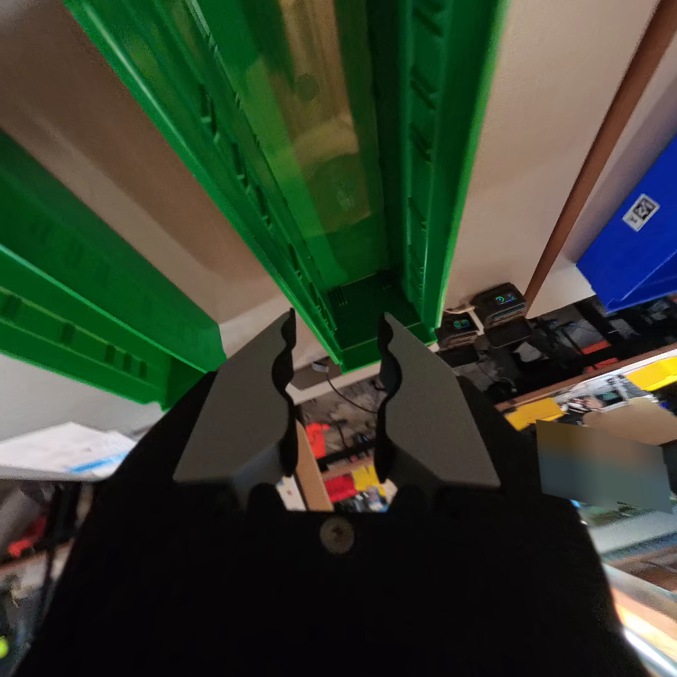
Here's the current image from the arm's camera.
What's the range from the camera to the surface at <614, 131>?
(1) 615 millimeters (2) 319 millimeters

2

Depth reading at the surface at <581, 303>?
(1) 1069 millimeters (2) 2003 millimeters

2

What distance is the surface at <232, 320> from the camera at?
(1) 228 millimeters (2) 124 millimeters (3) 417 millimeters (4) 68 millimeters

3

